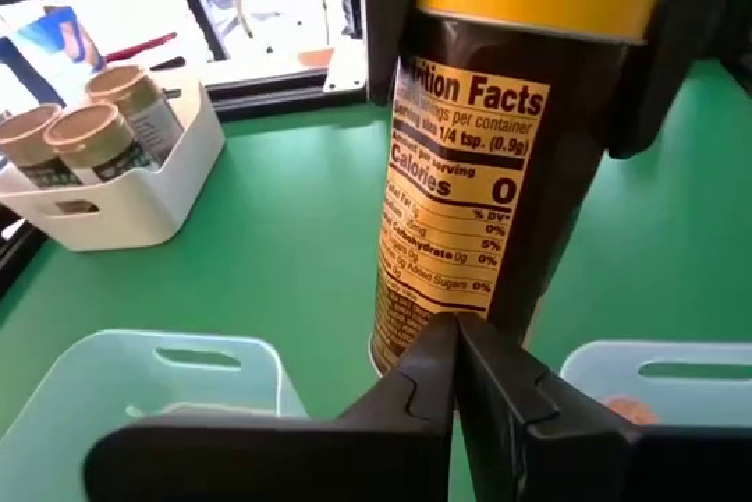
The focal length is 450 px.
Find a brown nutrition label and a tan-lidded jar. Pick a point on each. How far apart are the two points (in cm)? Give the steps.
Brown nutrition label: at (465, 112), depth ≈ 9.5 cm
Tan-lidded jar: at (121, 85), depth ≈ 40.5 cm
Difference across the image ≈ 30.1 cm
Depth difference = 40.5 − 9.5 = 31.0 cm
Total distance = √(difference across the image² + depth difference²) = √(30.1² + 31.0²) = 43.2 cm
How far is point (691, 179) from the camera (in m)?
0.38
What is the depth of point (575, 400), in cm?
6.4
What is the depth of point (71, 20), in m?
2.57
